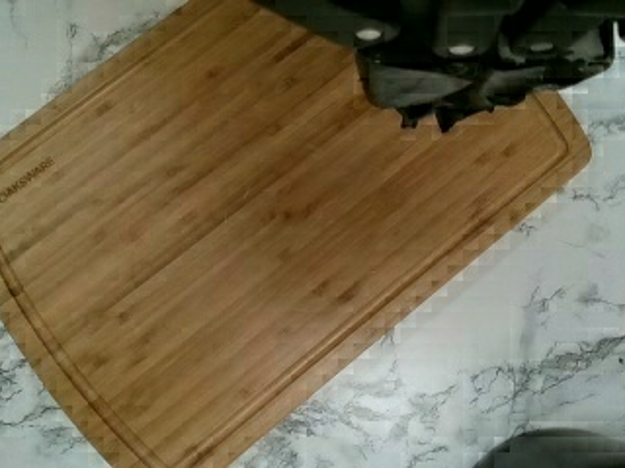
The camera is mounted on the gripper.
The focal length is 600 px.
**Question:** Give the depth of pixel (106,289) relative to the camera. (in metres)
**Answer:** Somewhere near 0.436 m.

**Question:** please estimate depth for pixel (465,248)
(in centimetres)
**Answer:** I'd estimate 43.3 cm.

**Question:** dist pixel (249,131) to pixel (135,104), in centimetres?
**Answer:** Around 9.0 cm, point to point.

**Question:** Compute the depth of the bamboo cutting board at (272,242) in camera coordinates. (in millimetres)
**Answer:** Its depth is about 435 mm.

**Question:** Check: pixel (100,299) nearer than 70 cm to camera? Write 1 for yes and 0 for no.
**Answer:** 1

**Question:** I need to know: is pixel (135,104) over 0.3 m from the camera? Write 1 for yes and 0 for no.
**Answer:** 1

